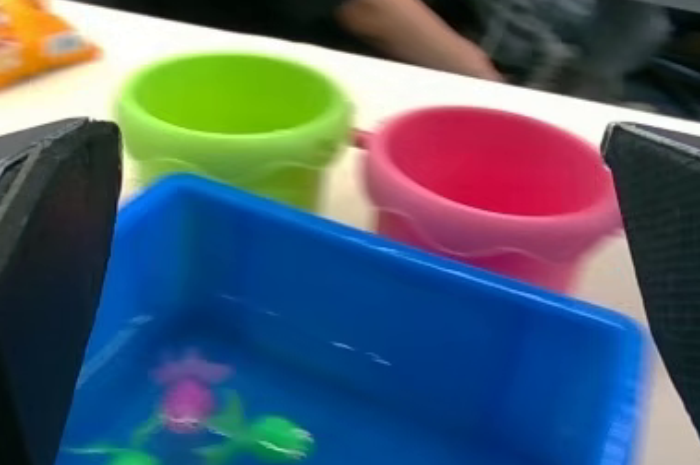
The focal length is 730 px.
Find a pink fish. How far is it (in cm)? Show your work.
Location: (187, 377)
Edge pixels: (151, 375), (216, 407)
Size in the image = √((216 − 151)² + (407 − 375)²) = 72 px
Actual size ≈ 3.0 cm
Depth = focal length × actual size ÷ size in the image = 730 × 3.0 ÷ 72 = 30.4 cm
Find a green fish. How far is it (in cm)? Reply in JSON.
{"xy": [274, 440], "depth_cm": 26.8}
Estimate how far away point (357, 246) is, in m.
0.275
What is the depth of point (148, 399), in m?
0.287
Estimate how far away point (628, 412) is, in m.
0.216
